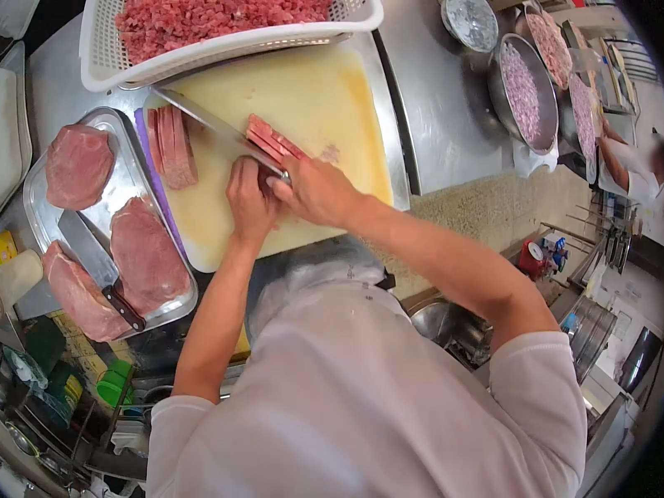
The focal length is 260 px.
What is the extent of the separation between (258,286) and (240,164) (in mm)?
284

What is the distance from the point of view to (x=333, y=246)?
0.600 meters

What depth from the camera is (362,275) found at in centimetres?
51.9

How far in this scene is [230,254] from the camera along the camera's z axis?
0.368 metres

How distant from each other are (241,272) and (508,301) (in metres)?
0.357

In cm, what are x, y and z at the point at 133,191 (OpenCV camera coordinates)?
(-36.3, -10.5, 35.5)

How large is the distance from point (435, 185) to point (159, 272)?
0.576 metres

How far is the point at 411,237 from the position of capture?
0.283 m

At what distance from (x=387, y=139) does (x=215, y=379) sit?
0.512 meters

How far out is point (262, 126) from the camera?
339 millimetres

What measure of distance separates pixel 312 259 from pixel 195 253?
9.67 inches

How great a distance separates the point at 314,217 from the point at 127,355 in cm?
186.7

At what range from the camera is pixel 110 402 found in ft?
3.413

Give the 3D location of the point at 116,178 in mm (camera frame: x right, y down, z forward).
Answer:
(-396, -130, 335)

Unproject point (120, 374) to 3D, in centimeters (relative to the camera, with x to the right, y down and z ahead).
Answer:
(-140.6, 89.3, 113.1)

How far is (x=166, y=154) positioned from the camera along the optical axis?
0.298 m

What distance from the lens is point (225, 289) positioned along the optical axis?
0.343 m

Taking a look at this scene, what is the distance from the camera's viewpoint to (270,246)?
45.0cm
